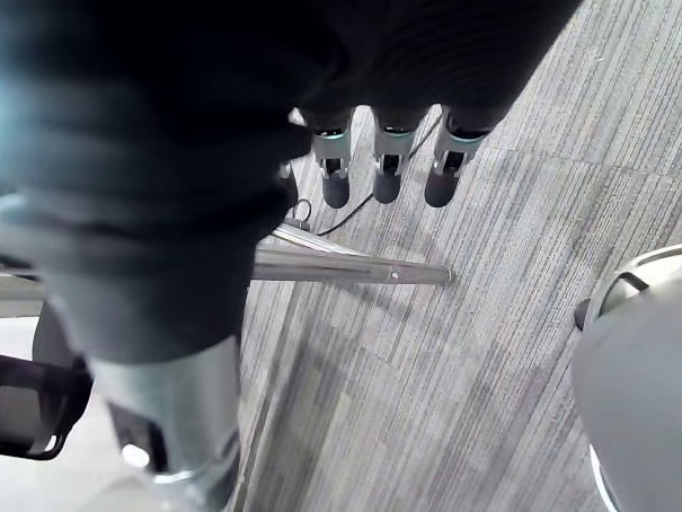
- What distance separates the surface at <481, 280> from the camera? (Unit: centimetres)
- 62.6 centimetres
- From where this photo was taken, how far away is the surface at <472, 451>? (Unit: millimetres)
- 611 millimetres
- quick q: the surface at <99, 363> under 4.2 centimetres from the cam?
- no
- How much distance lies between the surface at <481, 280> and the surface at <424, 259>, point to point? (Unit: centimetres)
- 11.7 centimetres
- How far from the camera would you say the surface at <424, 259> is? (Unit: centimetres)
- 69.6 centimetres
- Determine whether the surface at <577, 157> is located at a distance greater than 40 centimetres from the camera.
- yes
